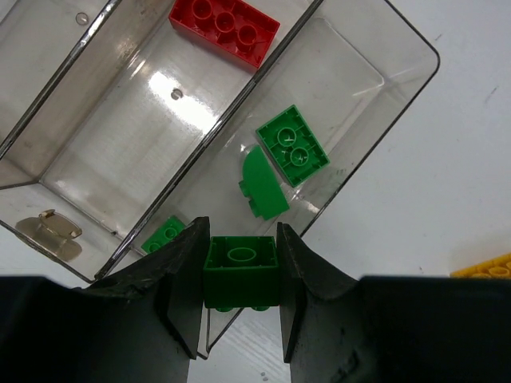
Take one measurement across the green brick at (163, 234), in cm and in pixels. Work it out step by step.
Real size: about 3.3 cm
Edge pixels: (146, 251), (179, 220)
Size in pixels = sqrt((179 - 146)^2 + (251 - 220)^2) = 45 px
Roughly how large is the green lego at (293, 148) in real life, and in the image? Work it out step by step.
Real size: about 4.7 cm
Edge pixels: (274, 117), (311, 175)
Size in pixels = sqrt((311 - 274)^2 + (175 - 117)^2) = 69 px
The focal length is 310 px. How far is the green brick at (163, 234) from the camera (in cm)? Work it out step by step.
Distance = focal length * real size / size in pixels = 310 * 3.3 / 45 = 22.7 cm
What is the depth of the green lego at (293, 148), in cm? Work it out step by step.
Distance = focal length * real size / size in pixels = 310 * 4.7 / 69 = 21.1 cm
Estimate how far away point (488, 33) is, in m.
0.241
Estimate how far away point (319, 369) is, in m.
0.061
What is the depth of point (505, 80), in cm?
24.8
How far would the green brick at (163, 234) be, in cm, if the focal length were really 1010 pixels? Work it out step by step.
Distance = focal length * real size / size in pixels = 1010 * 3.3 / 45 = 74.1 cm
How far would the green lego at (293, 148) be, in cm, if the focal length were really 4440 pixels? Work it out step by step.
Distance = focal length * real size / size in pixels = 4440 * 4.7 / 69 = 302.4 cm
